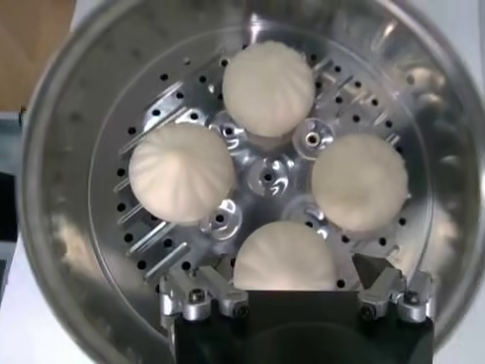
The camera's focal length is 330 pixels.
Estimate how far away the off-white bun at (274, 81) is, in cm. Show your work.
Physical span ≈ 7.1 cm
Opposite edges: (236, 121), (301, 55)
Span in the image = √((301 − 236)² + (121 − 55)²) = 93 px
Depth = focal length × physical span / span in the image = 330 × 7.1 / 93 = 25.2 cm
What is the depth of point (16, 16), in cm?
117.6
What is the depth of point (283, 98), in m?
0.24
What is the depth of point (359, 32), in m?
0.27
